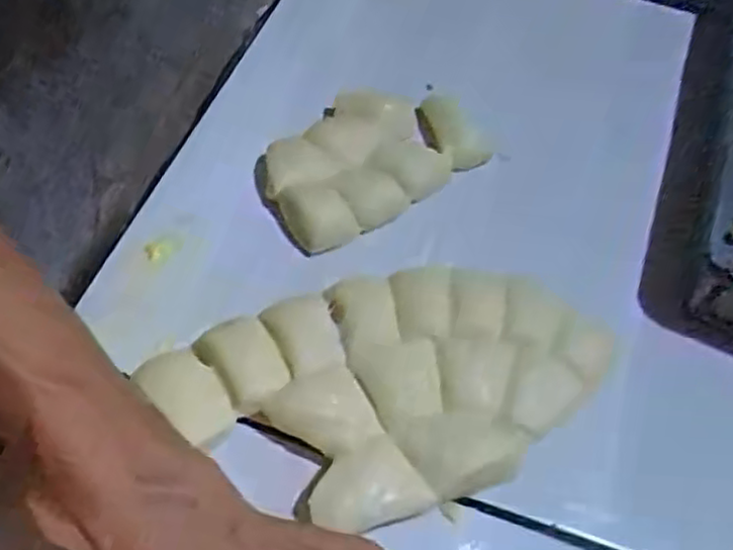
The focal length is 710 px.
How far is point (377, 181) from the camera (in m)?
0.44
